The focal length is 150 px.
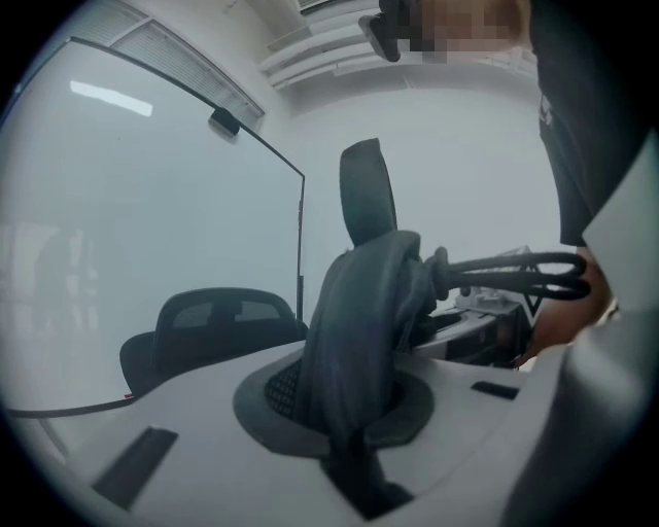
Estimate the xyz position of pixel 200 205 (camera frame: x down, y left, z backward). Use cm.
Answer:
(-16.9, 36.9, -35.5)

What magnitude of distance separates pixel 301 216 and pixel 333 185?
316mm

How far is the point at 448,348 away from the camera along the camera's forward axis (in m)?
0.10

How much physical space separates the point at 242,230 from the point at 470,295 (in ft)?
2.01

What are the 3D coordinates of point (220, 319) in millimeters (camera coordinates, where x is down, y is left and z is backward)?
(131, 255, -311)

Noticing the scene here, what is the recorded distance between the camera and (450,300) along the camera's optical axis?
63.0 centimetres

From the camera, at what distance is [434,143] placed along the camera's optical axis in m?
0.70

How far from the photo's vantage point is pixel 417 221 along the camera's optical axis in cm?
72.9

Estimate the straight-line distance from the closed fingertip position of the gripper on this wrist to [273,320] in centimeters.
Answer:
33.0

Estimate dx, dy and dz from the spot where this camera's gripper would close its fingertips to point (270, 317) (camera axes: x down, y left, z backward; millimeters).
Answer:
(87, 163, -272)

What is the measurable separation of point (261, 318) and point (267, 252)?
311 millimetres

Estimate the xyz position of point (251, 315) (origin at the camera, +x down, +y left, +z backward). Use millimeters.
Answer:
(131, 197, -361)

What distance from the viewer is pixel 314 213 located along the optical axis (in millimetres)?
951

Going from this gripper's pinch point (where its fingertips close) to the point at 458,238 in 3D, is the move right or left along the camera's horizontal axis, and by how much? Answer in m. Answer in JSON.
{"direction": "right", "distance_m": 0.641}

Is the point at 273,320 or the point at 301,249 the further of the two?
the point at 301,249

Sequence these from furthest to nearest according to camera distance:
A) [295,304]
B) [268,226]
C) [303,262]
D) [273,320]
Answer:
1. [303,262]
2. [295,304]
3. [268,226]
4. [273,320]

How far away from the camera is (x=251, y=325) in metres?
0.36

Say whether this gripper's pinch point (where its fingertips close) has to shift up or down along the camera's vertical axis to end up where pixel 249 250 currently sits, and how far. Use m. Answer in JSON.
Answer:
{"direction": "up", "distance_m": 0.103}

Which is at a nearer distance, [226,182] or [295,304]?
[226,182]

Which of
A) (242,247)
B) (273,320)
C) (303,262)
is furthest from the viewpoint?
(303,262)

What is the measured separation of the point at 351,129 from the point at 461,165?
2.544 ft

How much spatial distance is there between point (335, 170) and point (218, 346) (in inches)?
42.15

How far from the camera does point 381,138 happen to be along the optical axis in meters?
0.83

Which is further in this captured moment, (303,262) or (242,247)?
(303,262)

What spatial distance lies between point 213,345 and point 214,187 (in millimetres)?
445

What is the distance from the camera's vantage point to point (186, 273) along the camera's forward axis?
33.0 cm

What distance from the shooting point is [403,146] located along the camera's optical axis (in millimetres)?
776
